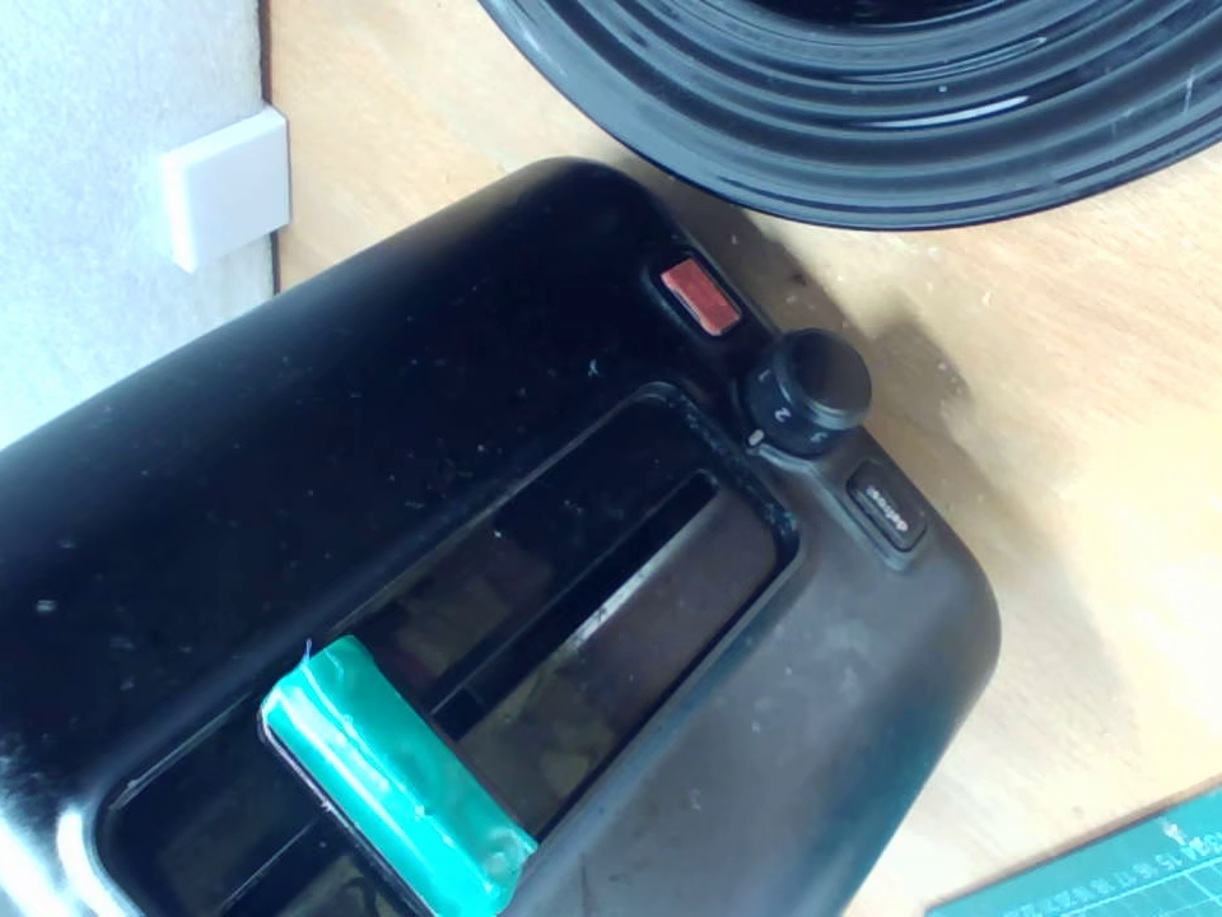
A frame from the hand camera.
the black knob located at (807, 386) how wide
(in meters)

0.031

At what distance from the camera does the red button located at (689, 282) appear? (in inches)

11.3

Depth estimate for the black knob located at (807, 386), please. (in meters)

0.267

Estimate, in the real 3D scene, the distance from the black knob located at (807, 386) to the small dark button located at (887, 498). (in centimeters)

4.7

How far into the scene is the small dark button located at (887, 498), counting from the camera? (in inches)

11.4

